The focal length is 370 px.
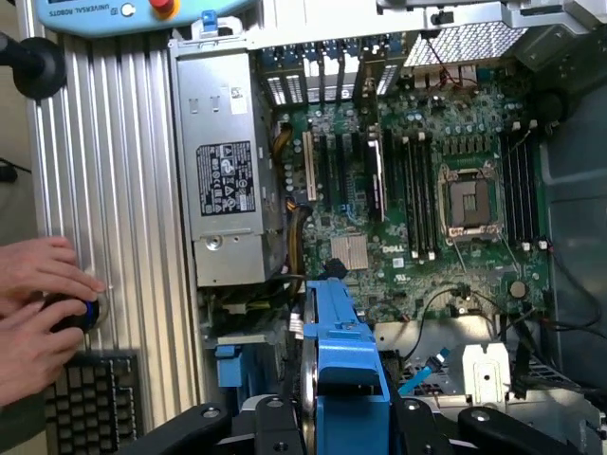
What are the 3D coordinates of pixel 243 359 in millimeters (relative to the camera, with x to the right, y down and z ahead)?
(-57, 124, 360)

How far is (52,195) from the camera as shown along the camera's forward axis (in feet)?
1.728

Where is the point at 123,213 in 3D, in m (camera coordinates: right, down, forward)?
(-0.251, -0.025, 0.520)

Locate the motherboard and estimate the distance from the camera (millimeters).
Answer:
[417,218], 468 millimeters

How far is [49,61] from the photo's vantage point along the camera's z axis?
510 mm

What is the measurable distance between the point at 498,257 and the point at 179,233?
423 millimetres

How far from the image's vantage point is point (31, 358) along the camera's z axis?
1.374 feet

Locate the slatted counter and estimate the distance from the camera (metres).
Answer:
(115, 190), 0.524 metres

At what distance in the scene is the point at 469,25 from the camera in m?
0.323

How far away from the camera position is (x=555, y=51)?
37.1 cm

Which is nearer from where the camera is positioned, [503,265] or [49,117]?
[503,265]

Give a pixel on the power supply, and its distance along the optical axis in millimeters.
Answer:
(225, 180), 338 millimeters

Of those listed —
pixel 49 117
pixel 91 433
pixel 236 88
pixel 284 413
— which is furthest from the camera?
pixel 49 117

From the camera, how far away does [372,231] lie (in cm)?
48.0

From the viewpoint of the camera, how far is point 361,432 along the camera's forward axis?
0.109 m

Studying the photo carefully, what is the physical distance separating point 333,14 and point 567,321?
48.3cm

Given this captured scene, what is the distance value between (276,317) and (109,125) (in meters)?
0.362

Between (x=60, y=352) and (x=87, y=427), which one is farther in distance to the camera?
(x=87, y=427)

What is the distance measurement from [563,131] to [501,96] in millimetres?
86

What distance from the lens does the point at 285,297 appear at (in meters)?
0.417

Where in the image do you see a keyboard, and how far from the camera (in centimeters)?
(90, 404), 48.8 centimeters
